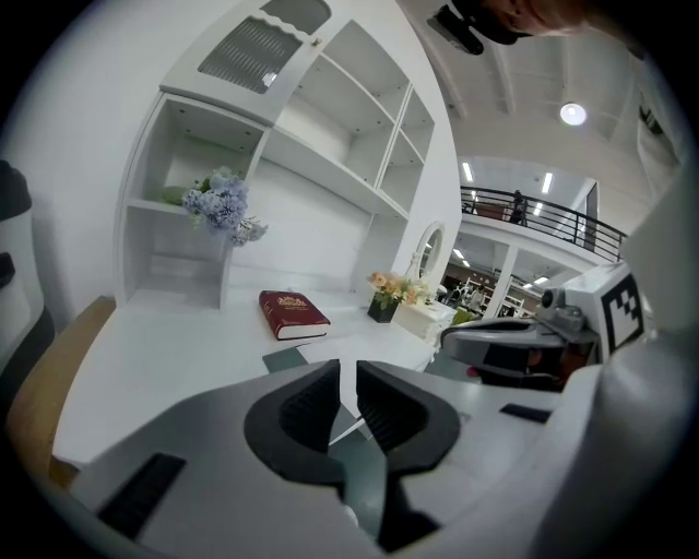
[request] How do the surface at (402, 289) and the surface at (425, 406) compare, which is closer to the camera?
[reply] The surface at (425, 406)
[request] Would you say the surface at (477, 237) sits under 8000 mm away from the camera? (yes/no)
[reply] Yes
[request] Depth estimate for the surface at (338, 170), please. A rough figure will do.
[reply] ~483 mm
